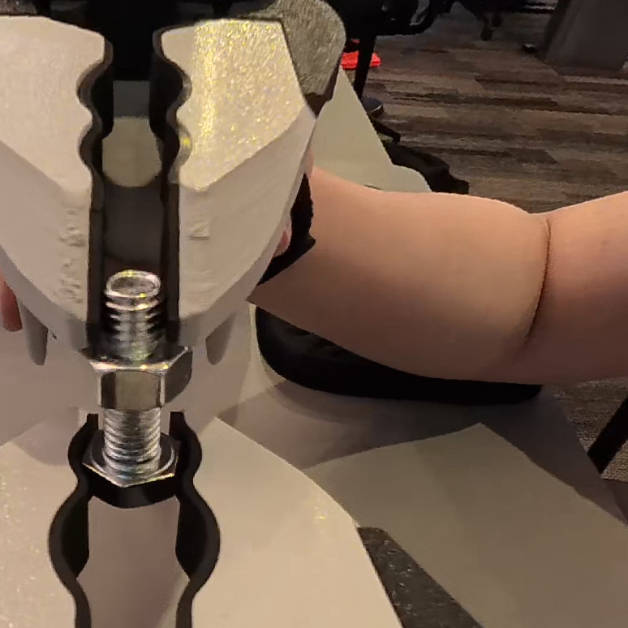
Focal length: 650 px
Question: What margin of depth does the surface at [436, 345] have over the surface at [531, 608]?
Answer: 0.062 metres

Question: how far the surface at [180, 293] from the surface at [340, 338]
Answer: 0.281 metres

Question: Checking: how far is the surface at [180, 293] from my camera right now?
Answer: 0.095 metres

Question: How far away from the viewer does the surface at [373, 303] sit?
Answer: 0.355 metres

